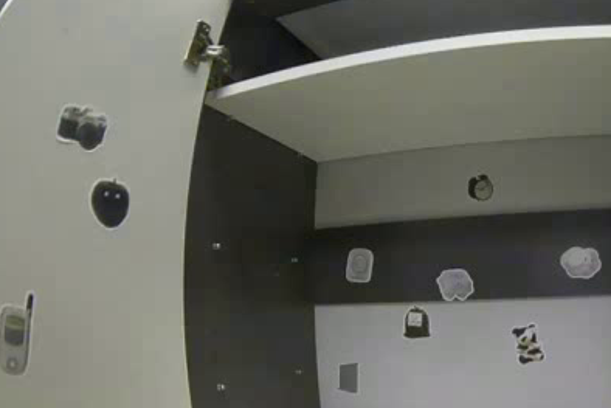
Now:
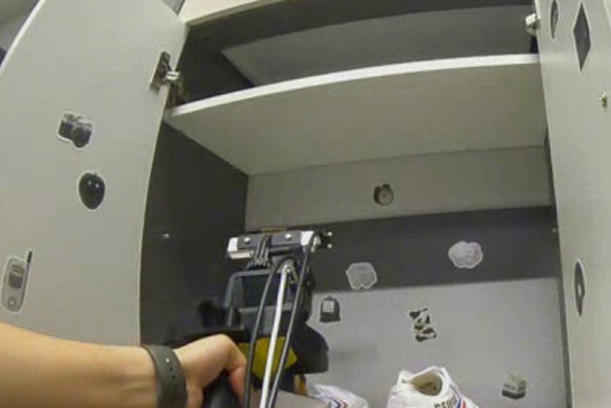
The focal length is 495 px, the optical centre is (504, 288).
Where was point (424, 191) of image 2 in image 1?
[530, 184]
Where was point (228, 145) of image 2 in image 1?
[290, 128]
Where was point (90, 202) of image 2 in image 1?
[109, 218]
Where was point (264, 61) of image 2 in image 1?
[330, 29]
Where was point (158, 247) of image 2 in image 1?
[207, 259]
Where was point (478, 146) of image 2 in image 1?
[594, 132]
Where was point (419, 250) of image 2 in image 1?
[524, 256]
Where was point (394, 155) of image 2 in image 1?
[493, 140]
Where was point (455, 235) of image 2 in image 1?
[567, 238]
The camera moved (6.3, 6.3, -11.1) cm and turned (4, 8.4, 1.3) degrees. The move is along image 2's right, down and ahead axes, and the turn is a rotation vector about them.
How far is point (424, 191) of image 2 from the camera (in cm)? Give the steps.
In image 1: (530, 184)
Lens distortion: too large to triangulate
Depth ≈ 76.7 cm
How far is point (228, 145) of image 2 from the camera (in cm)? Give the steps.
In image 1: (290, 128)
Lens distortion: too large to triangulate
Depth ≈ 61.5 cm
